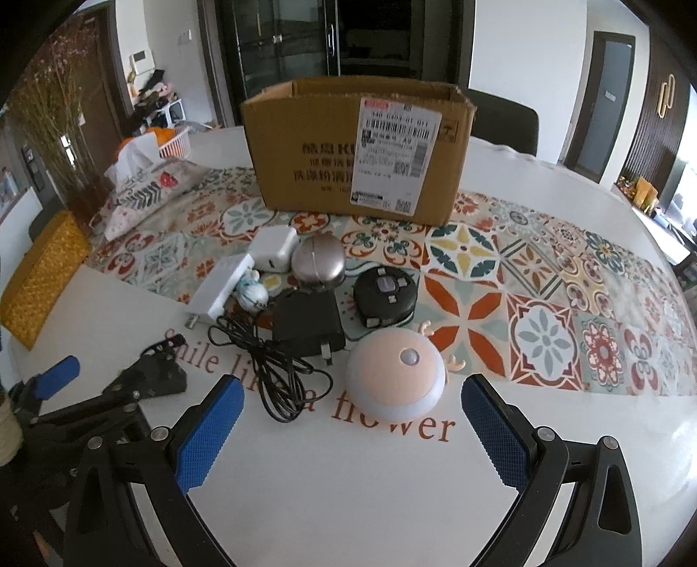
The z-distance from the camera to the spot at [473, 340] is 21.3cm.
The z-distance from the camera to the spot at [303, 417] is 18.1cm.
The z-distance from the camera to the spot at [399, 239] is 28.7cm.
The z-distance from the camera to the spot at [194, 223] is 32.4cm.
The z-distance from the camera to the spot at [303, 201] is 29.9cm.
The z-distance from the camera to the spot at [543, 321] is 21.9cm.
